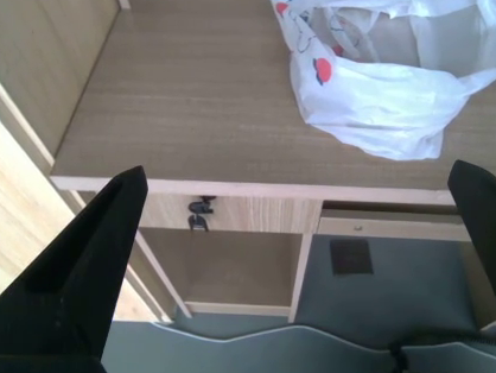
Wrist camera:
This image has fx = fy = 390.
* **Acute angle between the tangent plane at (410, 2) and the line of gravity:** 32 degrees
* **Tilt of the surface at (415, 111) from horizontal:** 78 degrees
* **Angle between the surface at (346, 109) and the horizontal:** 83 degrees
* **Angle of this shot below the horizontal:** 56 degrees
